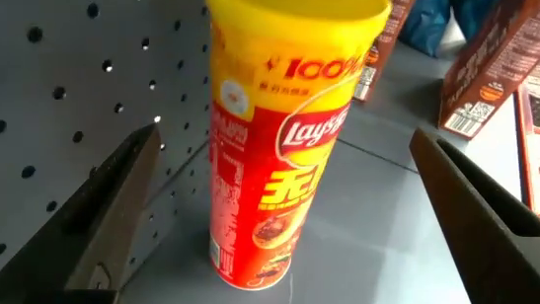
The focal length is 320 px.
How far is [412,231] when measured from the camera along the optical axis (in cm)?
29.6

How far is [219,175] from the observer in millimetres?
164

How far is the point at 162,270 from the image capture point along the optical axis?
23.3cm

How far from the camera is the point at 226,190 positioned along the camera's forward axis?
16.7 centimetres

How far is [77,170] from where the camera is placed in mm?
149

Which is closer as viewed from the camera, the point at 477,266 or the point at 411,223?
the point at 477,266

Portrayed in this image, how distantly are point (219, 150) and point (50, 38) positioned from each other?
0.259ft

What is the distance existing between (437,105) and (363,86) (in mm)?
127

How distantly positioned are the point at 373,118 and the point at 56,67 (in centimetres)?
34.6

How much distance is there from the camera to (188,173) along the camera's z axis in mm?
254

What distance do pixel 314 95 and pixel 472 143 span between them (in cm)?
36.0

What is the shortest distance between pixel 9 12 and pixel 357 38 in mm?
111

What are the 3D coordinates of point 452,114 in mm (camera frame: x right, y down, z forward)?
(217, -45, 389)

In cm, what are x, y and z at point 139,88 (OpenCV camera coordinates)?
(-6.8, -3.3, 16.6)

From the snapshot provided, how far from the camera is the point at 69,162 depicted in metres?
0.14

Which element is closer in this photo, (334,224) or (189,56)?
(189,56)

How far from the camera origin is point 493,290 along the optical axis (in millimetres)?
81

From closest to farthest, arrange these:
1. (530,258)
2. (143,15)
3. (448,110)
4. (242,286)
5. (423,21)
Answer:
(530,258) → (143,15) → (242,286) → (448,110) → (423,21)

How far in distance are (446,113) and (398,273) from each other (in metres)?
0.23

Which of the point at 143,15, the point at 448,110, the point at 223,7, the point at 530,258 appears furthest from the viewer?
the point at 448,110

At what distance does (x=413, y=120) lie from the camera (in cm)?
41.1

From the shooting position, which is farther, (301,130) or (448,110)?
(448,110)

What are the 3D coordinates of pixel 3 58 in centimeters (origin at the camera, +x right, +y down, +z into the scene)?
(-8.6, -3.0, 10.0)
